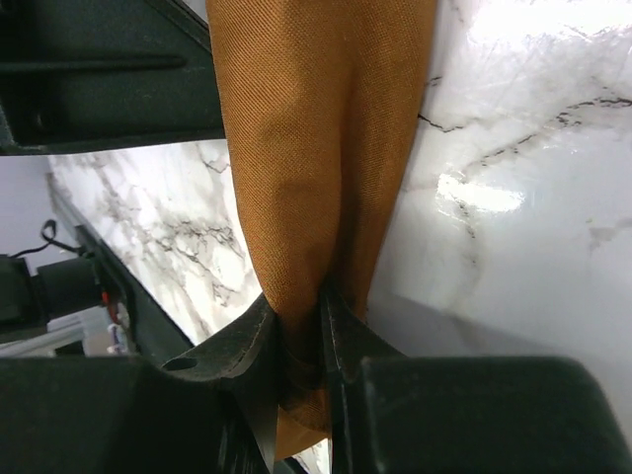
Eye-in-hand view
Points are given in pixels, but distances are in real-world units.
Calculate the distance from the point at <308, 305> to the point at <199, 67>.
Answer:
8.0 cm
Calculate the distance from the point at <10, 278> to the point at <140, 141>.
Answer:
37.2 cm
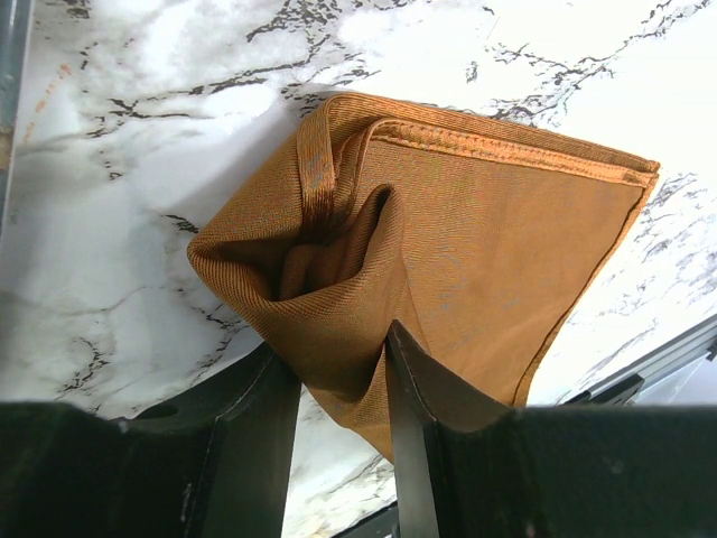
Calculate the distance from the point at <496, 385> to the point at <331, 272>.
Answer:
18.8 cm
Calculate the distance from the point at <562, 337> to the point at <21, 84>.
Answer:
29.5 cm
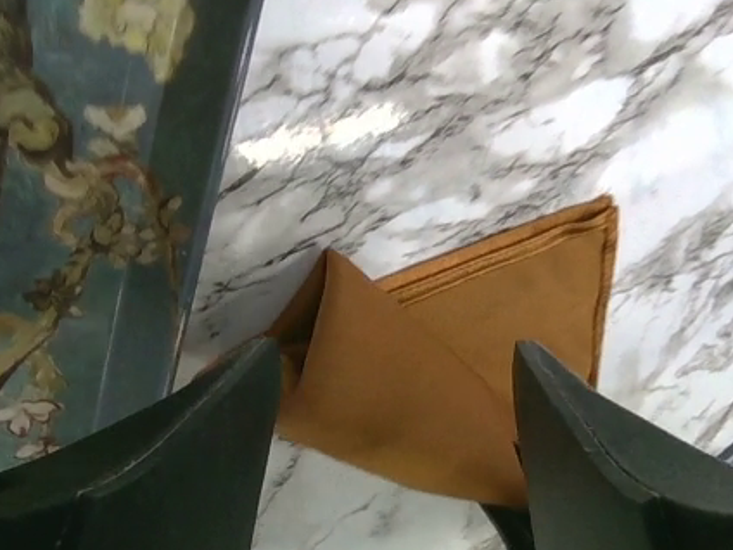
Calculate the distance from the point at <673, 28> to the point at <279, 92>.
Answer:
17.5 cm
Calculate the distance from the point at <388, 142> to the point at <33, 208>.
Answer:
9.9 cm
